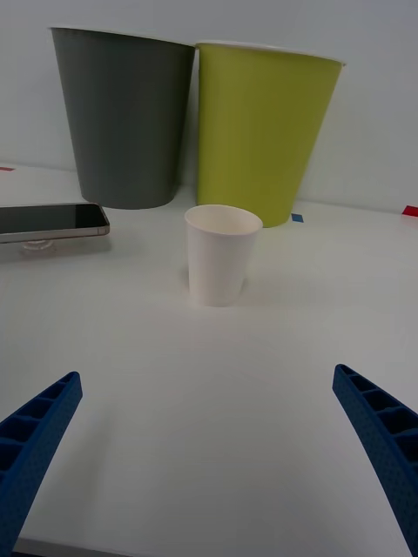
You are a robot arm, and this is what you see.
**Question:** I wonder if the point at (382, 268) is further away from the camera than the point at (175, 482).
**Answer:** Yes.

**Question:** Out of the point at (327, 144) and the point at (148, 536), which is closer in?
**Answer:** The point at (148, 536).

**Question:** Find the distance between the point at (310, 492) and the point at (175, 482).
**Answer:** 77 mm.

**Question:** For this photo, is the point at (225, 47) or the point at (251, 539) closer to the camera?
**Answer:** The point at (251, 539).

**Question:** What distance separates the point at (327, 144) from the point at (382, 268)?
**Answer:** 278 mm.

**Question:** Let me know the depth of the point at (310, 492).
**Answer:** 193 mm.

